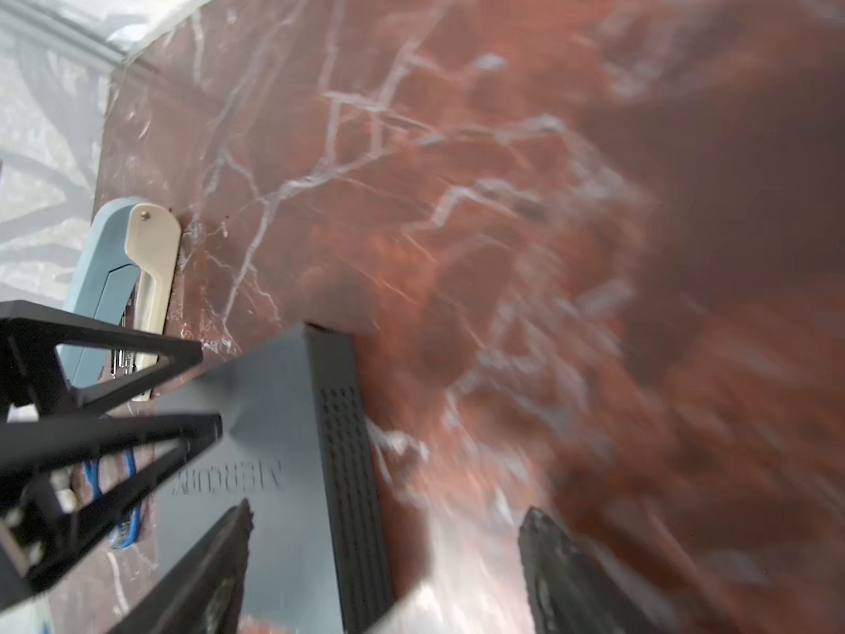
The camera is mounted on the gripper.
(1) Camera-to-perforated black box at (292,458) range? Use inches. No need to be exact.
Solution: Around 5 inches.
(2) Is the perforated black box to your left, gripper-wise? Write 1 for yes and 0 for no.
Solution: 1
